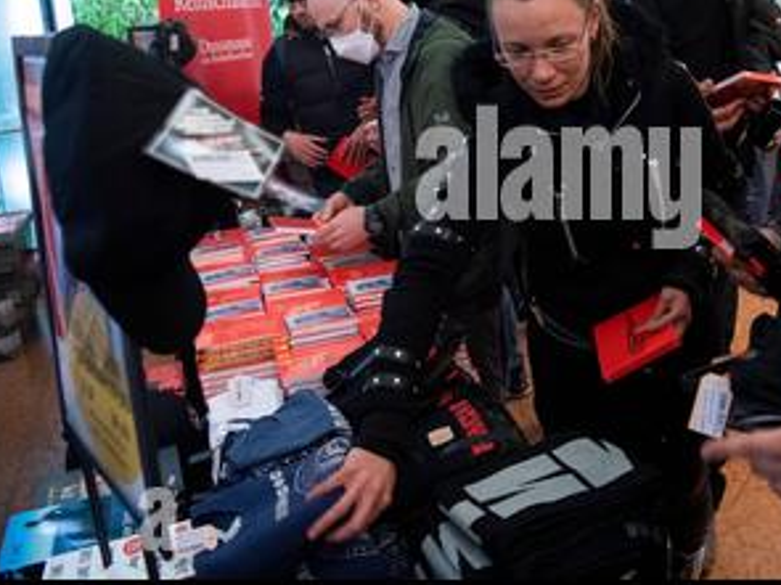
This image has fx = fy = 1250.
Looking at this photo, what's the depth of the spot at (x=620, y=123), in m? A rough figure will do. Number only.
1.69
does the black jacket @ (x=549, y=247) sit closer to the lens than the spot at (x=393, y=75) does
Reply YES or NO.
YES
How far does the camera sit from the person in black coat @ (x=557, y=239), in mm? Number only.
1692
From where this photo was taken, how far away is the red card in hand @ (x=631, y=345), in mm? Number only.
1647
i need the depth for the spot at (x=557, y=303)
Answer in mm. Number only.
1736
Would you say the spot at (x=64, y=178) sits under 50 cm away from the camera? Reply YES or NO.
NO
